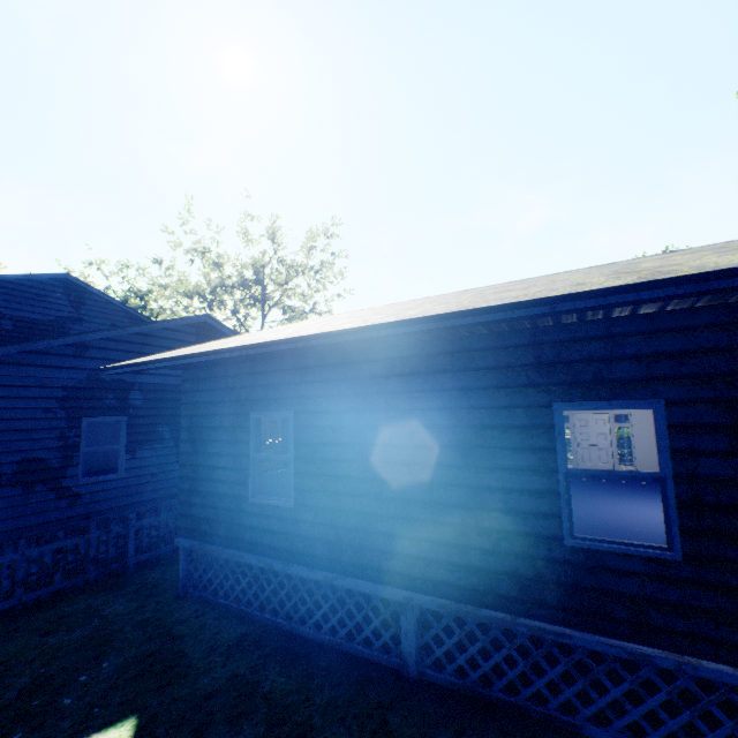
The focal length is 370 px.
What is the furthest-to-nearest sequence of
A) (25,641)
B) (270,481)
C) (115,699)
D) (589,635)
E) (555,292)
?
(270,481) > (25,641) > (115,699) > (589,635) > (555,292)

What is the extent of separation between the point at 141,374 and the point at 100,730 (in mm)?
8089

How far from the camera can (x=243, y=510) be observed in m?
6.69

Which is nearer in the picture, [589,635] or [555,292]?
[555,292]

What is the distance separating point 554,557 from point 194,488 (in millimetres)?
6483

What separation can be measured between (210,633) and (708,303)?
26.6ft

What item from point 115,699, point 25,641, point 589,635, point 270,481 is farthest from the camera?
point 270,481

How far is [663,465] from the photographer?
3.79m

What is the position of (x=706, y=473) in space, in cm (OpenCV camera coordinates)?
(331, 102, 362)

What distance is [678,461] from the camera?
3734 mm

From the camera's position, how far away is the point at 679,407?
3.77 metres

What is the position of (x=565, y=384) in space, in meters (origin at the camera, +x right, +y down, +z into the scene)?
(2.29, 0.18, 4.29)

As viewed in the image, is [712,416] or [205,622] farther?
[205,622]

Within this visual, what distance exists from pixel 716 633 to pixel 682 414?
2061 millimetres

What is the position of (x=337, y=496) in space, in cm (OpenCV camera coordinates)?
(-49, 198, 572)

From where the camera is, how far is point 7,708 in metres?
4.56

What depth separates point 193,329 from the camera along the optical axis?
11922 millimetres

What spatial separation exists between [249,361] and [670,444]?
20.3ft

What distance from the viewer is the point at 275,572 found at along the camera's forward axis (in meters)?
8.27

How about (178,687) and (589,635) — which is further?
(178,687)

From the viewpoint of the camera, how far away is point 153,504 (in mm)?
10367

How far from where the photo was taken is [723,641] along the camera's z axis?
346cm

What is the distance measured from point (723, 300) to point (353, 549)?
5.33 metres
